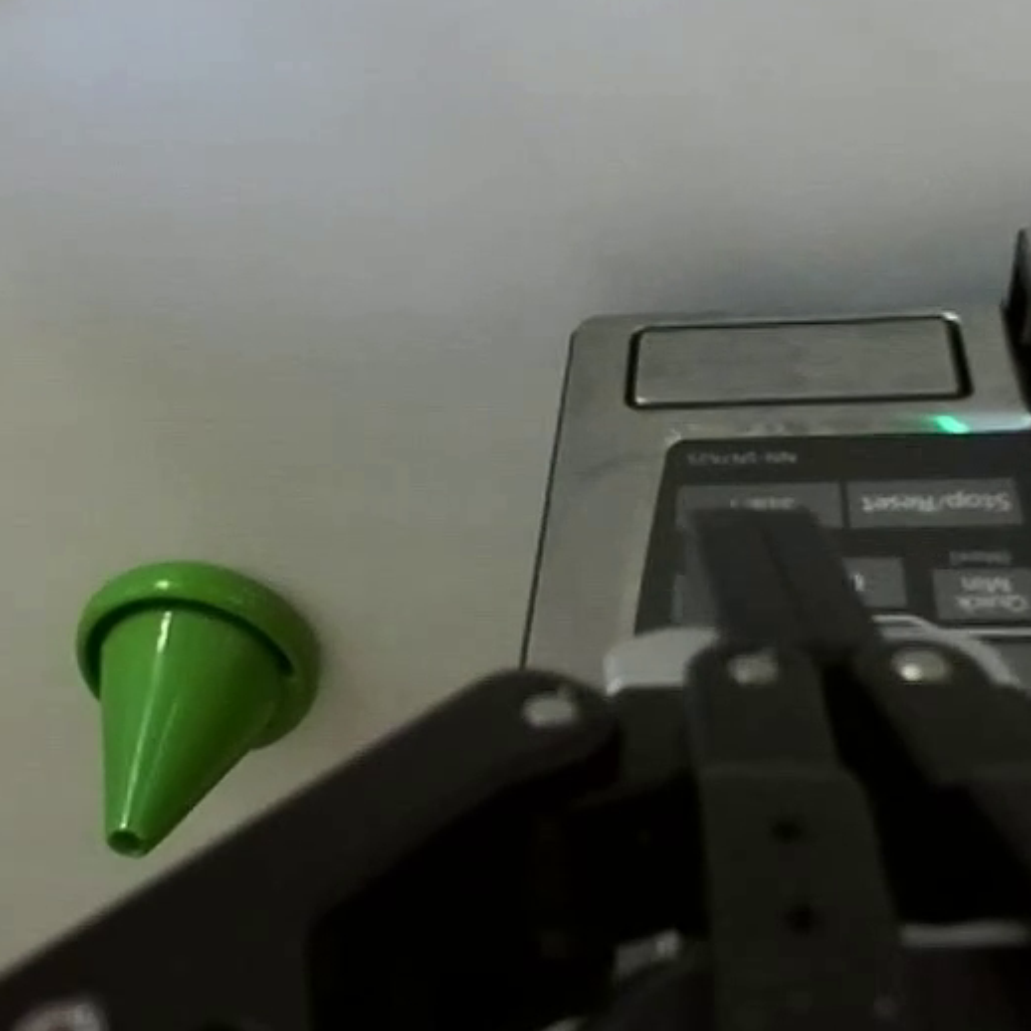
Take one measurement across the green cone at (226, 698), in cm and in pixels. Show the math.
Actual span ≈ 6.0 cm
Opposite edges: (100, 717), (315, 685)
Span in pixels = √((315 - 100)² + (717 - 685)²) = 217 px
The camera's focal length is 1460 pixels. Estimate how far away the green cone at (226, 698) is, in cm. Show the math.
Depth = focal length · actual span / span in pixels = 1460 · 6.0 / 217 = 40.4 cm
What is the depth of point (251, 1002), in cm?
8.9
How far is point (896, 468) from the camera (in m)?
0.261
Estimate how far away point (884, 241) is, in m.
0.319
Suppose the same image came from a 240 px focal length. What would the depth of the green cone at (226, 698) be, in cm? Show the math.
Depth = focal length · actual span / span in pixels = 240 · 6.0 / 217 = 6.6 cm
